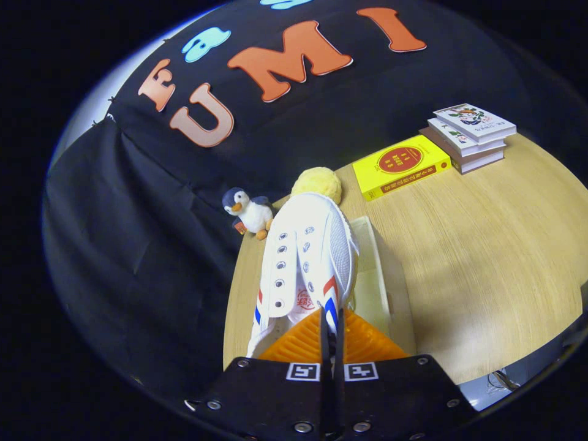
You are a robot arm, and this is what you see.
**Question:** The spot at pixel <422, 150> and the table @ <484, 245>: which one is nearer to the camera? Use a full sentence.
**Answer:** Between the spot at pixel <422, 150> and the table @ <484, 245>, the one closer to the camera is the table @ <484, 245>.

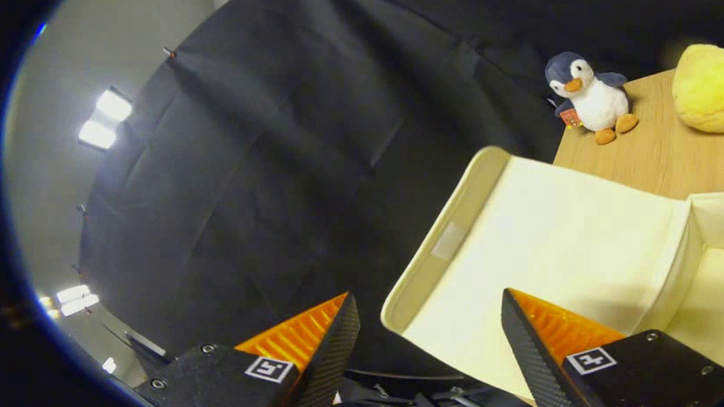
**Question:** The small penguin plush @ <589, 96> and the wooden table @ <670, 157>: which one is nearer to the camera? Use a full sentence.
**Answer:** Between the small penguin plush @ <589, 96> and the wooden table @ <670, 157>, the one closer to the camera is the wooden table.

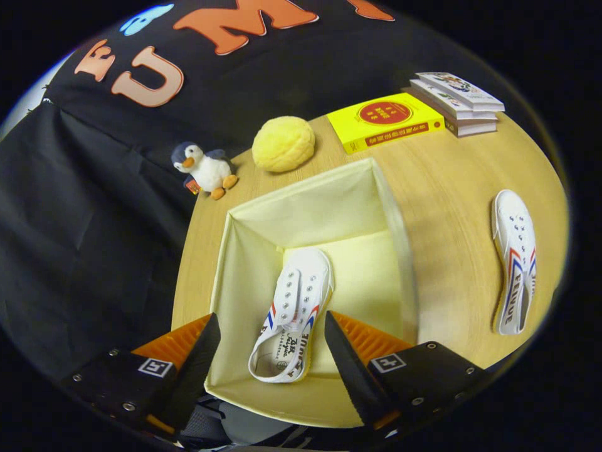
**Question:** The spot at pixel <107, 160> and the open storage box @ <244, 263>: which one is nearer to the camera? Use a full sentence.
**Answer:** Between the spot at pixel <107, 160> and the open storage box @ <244, 263>, the one closer to the camera is the open storage box @ <244, 263>.

